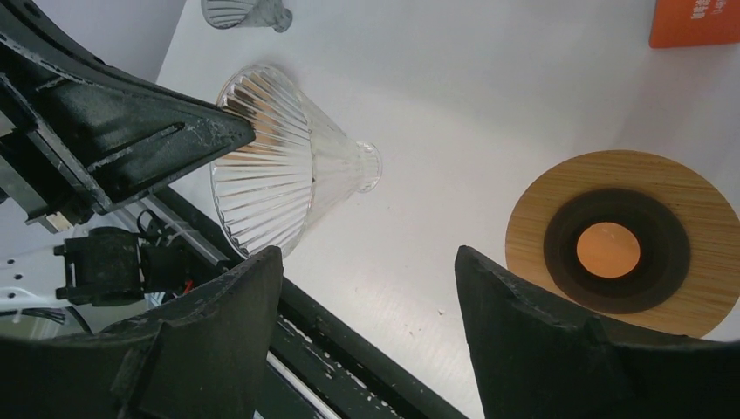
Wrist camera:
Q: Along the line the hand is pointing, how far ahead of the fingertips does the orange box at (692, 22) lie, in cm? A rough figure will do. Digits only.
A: 18
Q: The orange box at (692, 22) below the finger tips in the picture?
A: no
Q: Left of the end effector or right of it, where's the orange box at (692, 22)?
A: right
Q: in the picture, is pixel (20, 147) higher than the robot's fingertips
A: yes
